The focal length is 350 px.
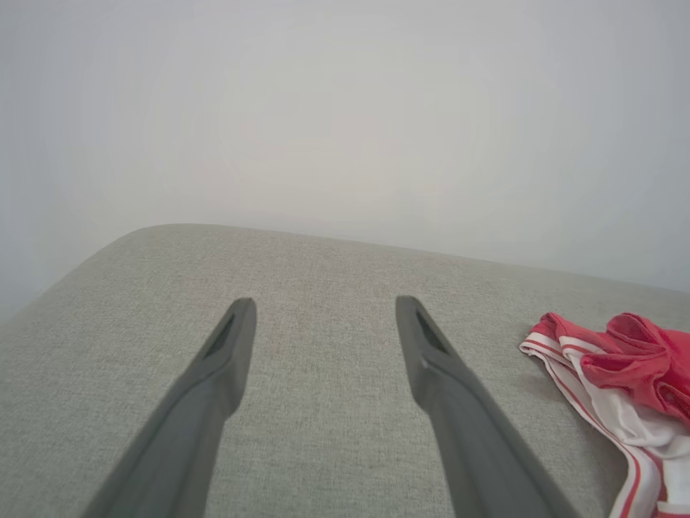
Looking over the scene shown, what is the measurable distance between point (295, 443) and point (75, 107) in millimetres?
634

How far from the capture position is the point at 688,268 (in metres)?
0.673

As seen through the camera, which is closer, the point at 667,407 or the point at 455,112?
the point at 667,407

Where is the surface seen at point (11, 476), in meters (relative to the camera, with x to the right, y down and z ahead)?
(-0.182, 0.119, 0.178)

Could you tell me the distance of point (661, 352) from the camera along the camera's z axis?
0.223 metres

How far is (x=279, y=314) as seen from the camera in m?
0.306

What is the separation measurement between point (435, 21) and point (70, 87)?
56.3 centimetres

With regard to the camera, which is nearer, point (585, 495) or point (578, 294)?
point (585, 495)

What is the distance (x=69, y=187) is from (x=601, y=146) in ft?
2.973

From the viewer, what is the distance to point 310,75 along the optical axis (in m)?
0.511

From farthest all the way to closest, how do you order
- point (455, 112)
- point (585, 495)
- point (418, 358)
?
point (455, 112) > point (585, 495) > point (418, 358)

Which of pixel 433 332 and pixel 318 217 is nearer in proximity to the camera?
pixel 433 332

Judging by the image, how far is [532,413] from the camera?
25.0 cm

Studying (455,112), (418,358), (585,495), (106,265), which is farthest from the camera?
(455,112)

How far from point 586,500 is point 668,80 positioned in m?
0.598

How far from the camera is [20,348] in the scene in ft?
0.822

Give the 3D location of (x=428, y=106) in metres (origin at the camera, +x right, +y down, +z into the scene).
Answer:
(0.124, -0.229, 0.532)

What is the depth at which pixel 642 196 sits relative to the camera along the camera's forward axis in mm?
601

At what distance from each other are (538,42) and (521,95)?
0.229ft

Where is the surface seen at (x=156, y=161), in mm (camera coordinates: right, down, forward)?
(-323, -166, 584)

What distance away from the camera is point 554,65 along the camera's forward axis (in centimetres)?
49.8

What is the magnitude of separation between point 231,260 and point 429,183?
0.364 m

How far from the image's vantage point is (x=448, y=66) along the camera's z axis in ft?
1.646
